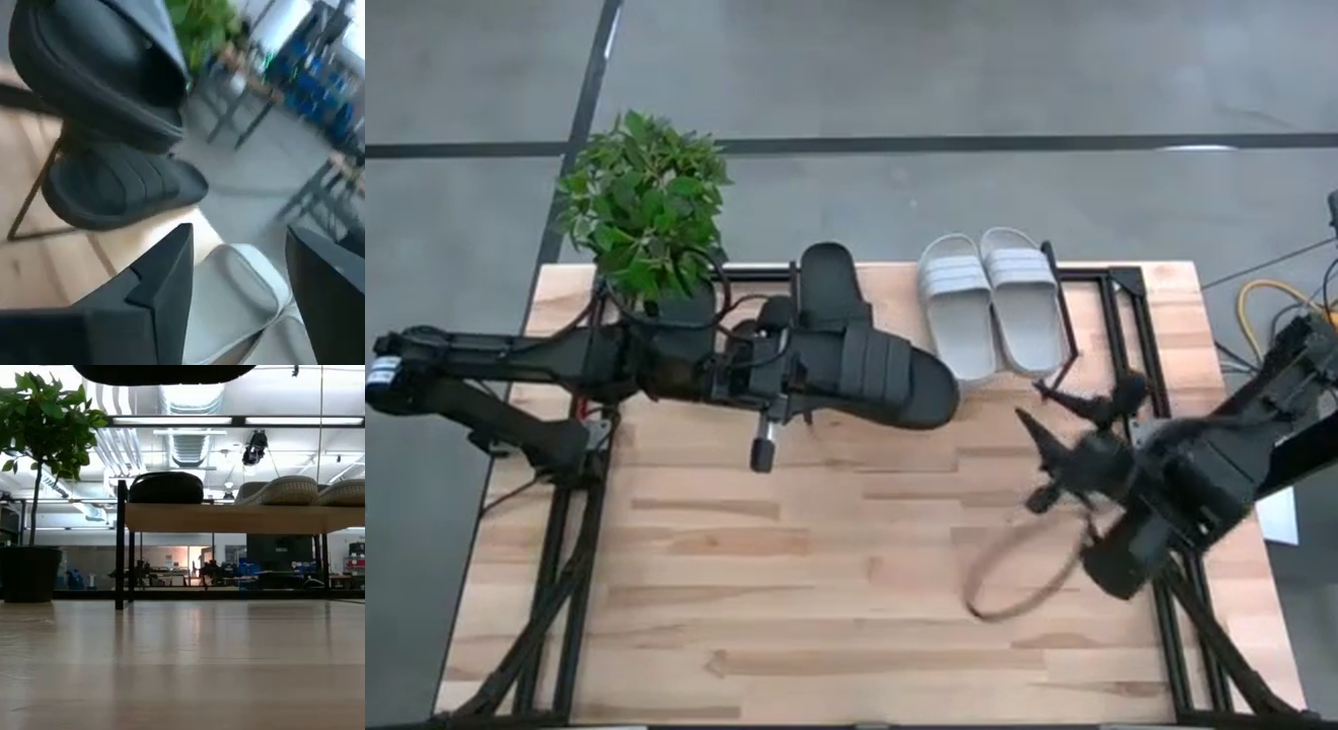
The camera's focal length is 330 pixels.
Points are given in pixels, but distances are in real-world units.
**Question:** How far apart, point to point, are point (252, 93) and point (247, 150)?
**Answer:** about 83.7 cm

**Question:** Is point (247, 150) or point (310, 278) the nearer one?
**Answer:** point (310, 278)

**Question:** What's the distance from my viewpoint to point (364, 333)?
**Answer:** about 5.9 cm

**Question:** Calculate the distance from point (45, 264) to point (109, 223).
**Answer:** about 18.6 cm

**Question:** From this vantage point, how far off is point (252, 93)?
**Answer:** about 357.5 cm

